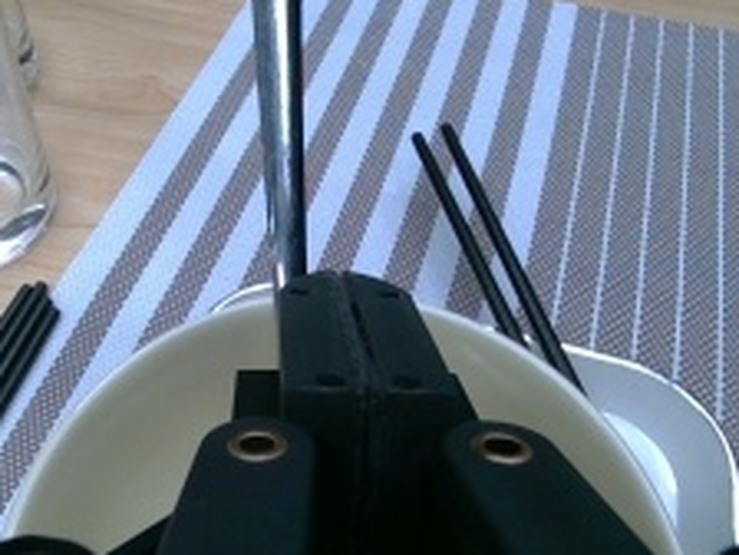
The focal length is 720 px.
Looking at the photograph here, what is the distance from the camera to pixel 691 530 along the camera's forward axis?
196 millimetres

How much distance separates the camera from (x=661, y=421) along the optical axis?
0.211 metres

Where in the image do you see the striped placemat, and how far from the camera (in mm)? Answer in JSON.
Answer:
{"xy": [734, 213], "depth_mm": 278}

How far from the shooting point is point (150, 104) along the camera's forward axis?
0.979ft

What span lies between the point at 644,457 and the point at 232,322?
0.129 m

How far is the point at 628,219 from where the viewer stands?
0.273 meters

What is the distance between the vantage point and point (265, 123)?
151mm

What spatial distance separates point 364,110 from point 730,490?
0.190 metres

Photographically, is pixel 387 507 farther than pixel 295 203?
No

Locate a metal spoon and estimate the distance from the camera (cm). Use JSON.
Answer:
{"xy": [278, 94], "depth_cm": 15.0}

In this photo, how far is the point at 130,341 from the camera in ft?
0.738

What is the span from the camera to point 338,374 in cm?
8.3

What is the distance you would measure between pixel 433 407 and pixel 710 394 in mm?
180

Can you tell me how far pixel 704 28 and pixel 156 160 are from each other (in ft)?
0.835

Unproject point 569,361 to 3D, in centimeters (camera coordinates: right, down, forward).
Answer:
(5.7, 2.5, 21.5)

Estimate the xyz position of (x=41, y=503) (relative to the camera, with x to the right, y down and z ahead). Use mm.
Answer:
(-61, 42, 126)

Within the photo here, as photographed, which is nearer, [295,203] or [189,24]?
[295,203]

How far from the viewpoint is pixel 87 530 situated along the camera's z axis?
135 millimetres

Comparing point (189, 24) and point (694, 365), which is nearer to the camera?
point (694, 365)

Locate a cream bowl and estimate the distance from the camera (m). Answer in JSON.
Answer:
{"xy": [127, 431], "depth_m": 0.143}

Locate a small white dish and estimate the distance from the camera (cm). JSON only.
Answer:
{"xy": [671, 431], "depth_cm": 21.0}
